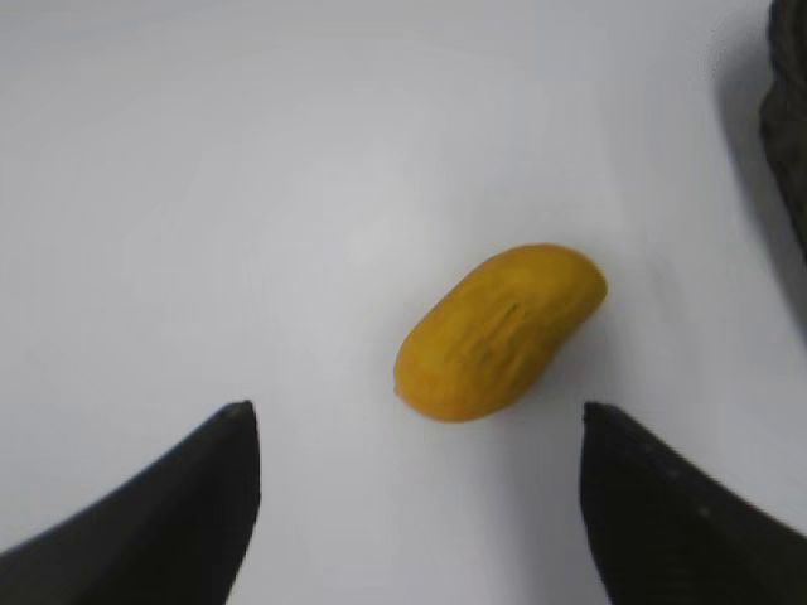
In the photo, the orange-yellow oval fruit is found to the right of the gripper.
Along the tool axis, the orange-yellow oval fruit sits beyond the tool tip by 15.6 cm.
